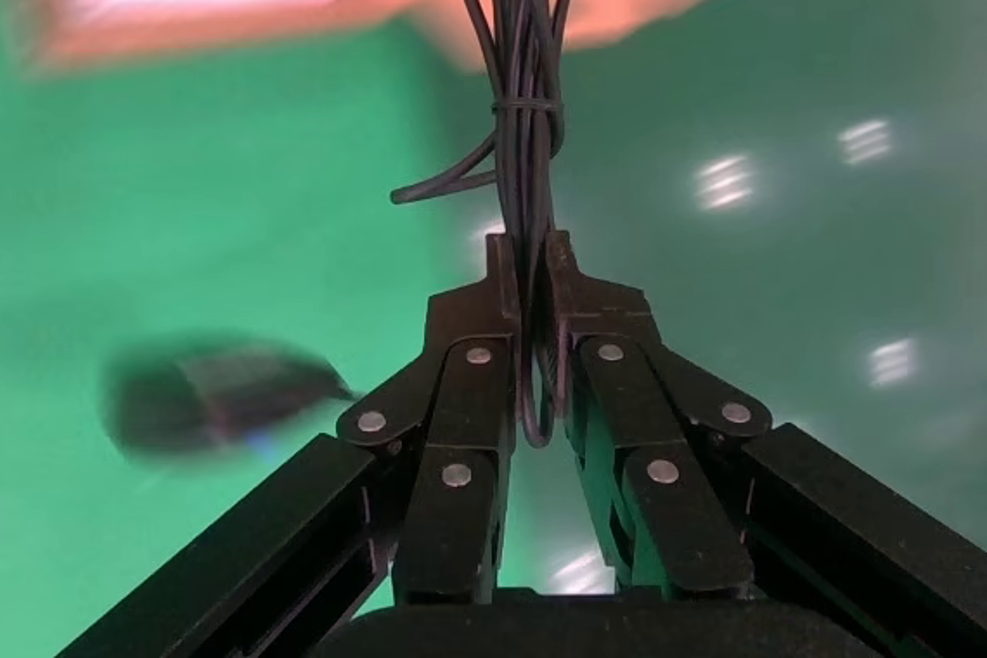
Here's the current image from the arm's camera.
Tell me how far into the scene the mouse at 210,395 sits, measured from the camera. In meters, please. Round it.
approx. 0.39 meters
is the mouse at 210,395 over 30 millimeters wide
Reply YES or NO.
YES
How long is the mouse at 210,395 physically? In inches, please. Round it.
approx. 5 inches
